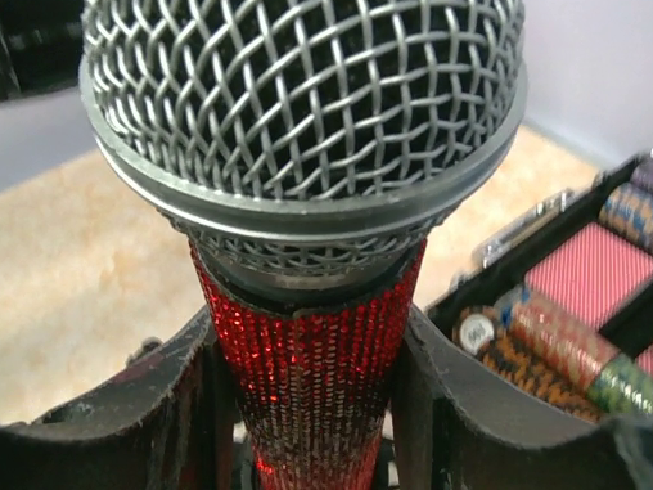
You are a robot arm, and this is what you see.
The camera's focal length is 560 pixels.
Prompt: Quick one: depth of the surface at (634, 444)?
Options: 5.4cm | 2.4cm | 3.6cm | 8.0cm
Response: 3.6cm

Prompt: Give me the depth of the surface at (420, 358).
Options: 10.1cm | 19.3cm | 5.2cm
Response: 10.1cm

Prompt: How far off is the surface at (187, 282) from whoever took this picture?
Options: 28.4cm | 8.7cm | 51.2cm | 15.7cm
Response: 51.2cm

